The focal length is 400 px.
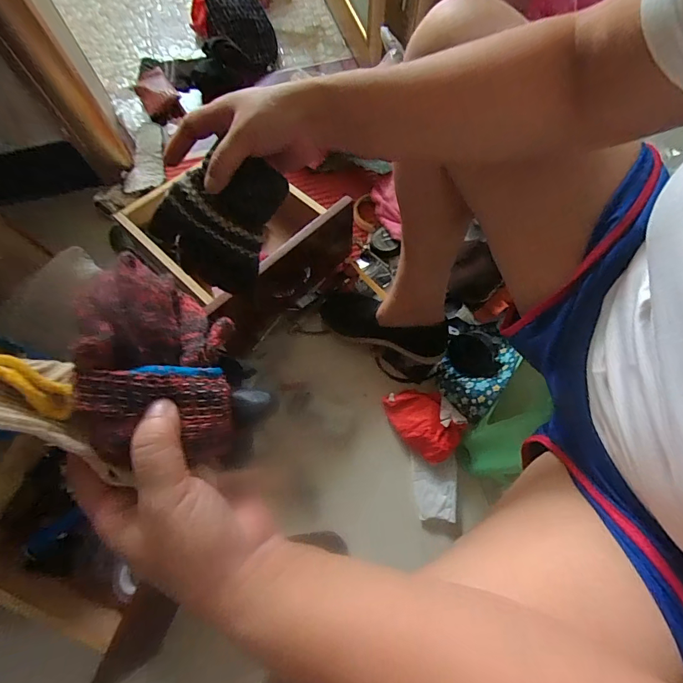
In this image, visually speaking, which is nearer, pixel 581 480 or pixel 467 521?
pixel 581 480

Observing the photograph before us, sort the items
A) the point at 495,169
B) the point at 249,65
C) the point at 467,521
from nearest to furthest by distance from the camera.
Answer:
the point at 495,169 → the point at 467,521 → the point at 249,65

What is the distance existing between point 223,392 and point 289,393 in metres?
0.496

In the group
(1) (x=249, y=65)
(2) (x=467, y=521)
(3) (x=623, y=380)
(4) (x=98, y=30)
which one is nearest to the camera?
(3) (x=623, y=380)

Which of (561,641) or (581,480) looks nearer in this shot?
(561,641)

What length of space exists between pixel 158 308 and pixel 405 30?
2.735ft

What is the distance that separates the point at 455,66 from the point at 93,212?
0.831 meters

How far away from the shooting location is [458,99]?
1.000 ft

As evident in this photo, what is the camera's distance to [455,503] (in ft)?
2.113

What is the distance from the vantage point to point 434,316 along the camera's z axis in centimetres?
62.5

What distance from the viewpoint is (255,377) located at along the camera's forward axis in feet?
2.331

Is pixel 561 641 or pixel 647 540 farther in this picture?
pixel 647 540

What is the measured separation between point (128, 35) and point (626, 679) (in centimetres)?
154.5

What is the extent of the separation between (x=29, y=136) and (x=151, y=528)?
2.857 feet

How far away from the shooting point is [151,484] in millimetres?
184

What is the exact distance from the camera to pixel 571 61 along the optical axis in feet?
0.887

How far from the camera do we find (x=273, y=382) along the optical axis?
71.6 centimetres

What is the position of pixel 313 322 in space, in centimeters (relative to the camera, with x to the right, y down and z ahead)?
(-5.2, -3.4, 74.3)

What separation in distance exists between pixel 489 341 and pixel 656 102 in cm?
45.9

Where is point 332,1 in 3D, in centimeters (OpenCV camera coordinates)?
(-2.2, -88.5, 104.4)

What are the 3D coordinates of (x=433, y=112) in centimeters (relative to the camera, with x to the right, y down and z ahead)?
(7.2, -17.8, 31.2)

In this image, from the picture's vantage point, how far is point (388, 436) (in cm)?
72.8

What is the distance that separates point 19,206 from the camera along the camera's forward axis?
0.826m
